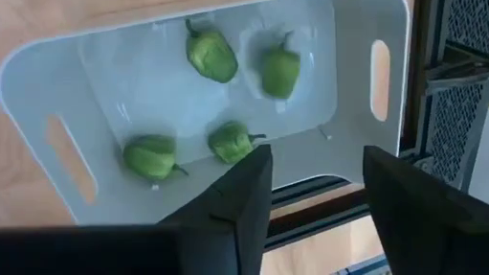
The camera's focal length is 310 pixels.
fingers to the small green toy pepper at (149,148) forward along the approach axis - 0.099 m
the small green toy pepper at (149,148) left or right of hand - left
